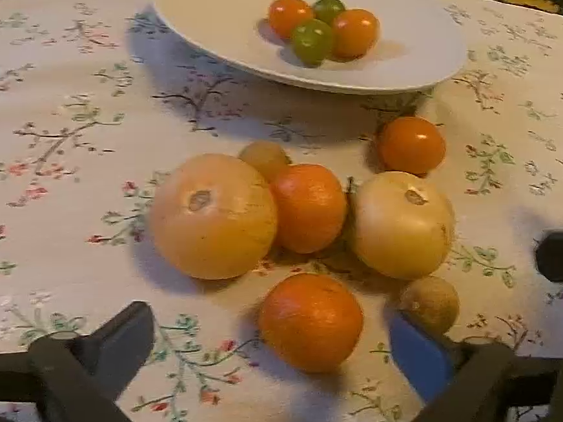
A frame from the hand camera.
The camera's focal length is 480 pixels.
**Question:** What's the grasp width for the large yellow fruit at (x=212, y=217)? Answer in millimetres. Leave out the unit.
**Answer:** 49

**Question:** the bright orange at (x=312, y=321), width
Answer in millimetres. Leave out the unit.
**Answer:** 37

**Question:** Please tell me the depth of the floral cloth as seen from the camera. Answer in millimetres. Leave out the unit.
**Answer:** 235

